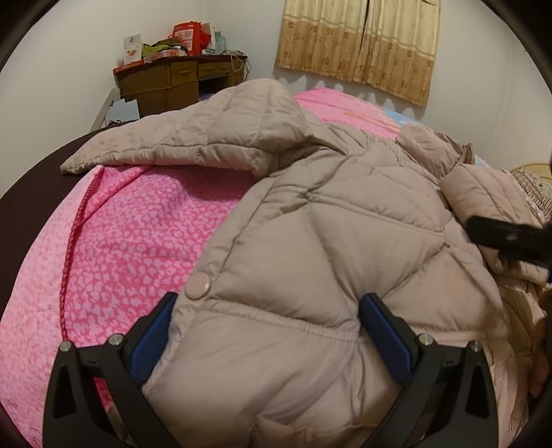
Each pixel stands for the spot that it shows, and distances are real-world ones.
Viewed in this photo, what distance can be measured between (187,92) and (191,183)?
1463mm

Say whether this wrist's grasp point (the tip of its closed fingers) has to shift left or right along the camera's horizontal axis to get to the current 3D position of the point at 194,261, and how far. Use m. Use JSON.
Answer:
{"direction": "left", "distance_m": 0.044}

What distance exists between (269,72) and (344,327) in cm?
234.8

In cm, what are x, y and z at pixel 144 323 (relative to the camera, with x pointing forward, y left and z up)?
(7.1, 5.2, -3.6)

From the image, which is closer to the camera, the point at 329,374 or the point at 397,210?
the point at 329,374

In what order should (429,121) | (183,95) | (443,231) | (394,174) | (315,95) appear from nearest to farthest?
(443,231) → (394,174) → (315,95) → (183,95) → (429,121)

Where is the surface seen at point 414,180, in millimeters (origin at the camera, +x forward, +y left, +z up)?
(201, -173, 67)

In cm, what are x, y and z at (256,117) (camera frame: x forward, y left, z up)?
(15.8, 1.1, 10.1)

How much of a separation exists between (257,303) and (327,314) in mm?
29

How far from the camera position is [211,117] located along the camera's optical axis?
0.171 m

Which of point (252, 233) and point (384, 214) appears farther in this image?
point (384, 214)

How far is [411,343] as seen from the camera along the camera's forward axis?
5.9cm

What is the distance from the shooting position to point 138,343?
6.0 centimetres

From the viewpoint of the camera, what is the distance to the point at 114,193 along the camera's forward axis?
0.463 ft

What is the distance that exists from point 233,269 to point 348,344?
59 mm

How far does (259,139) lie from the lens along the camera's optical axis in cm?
14.5

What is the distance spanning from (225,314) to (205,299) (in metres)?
0.011

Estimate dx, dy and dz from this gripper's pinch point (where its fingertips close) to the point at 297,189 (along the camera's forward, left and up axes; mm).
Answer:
(7, -19, 66)

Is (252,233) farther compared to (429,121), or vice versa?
(429,121)

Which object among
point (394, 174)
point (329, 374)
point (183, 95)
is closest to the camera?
point (329, 374)

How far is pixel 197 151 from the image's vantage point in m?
0.149

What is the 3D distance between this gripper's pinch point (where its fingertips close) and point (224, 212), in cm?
6.5

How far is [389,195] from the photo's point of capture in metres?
0.152

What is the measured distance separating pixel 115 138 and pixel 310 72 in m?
2.113

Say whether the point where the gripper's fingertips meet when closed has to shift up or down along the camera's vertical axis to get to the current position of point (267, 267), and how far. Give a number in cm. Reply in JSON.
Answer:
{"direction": "up", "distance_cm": 2.1}

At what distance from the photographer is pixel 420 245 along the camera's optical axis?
115 mm

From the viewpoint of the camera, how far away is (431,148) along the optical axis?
242mm
